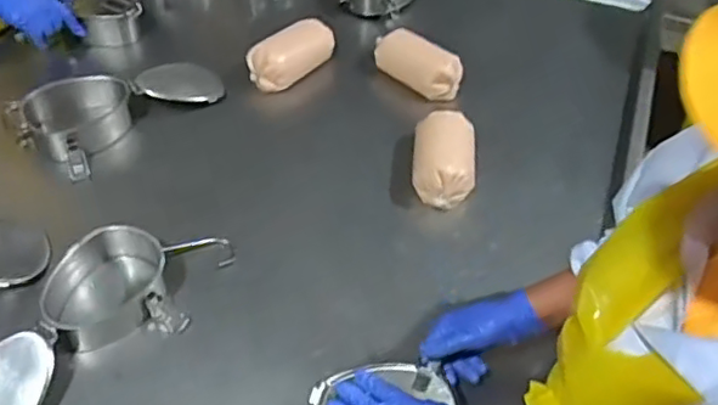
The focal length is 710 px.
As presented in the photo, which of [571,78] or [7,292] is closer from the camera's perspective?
[7,292]

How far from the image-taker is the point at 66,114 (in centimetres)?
109.9

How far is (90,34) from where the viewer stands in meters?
1.281

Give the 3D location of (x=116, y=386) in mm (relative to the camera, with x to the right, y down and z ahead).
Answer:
(-291, 220, 854)

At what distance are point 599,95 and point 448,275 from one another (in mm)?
468

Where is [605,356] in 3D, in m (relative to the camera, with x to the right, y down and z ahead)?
(0.192, 0.120, 0.555)

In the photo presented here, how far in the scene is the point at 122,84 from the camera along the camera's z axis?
44.12 inches

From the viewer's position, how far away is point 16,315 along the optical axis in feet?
2.965

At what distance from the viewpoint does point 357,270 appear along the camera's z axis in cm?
98.7

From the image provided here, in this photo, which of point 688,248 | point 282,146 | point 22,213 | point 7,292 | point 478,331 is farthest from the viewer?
point 282,146

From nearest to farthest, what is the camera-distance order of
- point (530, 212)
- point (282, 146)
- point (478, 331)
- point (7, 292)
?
point (478, 331), point (7, 292), point (530, 212), point (282, 146)

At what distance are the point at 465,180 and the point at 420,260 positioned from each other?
14.0 cm

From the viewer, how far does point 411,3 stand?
1379mm

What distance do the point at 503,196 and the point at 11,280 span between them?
69.6 centimetres

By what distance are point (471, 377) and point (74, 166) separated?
2.223ft

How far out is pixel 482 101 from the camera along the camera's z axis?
128.8 cm

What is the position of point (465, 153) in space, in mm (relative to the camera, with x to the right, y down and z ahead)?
(162, -74, 1080)

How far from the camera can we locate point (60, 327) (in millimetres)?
869

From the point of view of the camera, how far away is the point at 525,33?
1350 mm

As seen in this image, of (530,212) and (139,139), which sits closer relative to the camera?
(530,212)

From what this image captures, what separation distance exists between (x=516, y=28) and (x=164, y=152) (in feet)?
2.284

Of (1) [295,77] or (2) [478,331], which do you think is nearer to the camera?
(2) [478,331]

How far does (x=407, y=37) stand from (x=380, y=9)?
15.8 centimetres
